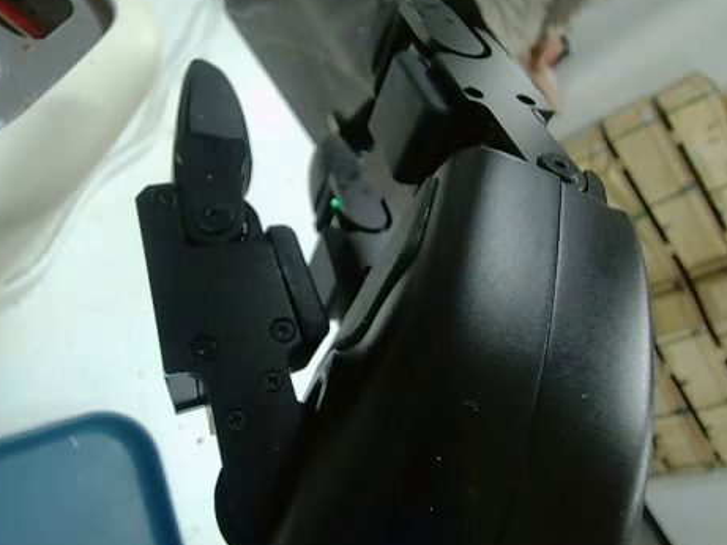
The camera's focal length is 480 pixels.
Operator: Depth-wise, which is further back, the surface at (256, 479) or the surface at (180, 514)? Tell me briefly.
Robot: The surface at (180, 514) is further.
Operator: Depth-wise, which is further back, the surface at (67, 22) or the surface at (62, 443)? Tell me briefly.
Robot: The surface at (62, 443) is further.
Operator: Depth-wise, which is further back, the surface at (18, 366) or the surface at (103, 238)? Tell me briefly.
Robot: The surface at (103, 238) is further.
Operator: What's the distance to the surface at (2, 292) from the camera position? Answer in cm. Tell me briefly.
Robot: Estimated at 23.1 centimeters.
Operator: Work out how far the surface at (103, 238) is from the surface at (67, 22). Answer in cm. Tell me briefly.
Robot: It's about 18.3 centimeters.
